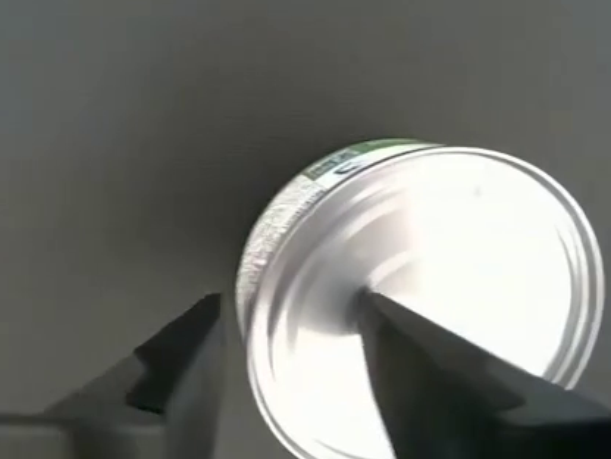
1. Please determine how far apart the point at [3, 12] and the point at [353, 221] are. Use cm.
9
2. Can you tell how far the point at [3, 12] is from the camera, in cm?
10
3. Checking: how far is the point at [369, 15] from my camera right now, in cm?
12
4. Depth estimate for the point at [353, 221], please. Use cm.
10
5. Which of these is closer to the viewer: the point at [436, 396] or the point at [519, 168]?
point at [436, 396]
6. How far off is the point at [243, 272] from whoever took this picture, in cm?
11
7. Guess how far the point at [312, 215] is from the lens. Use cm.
9
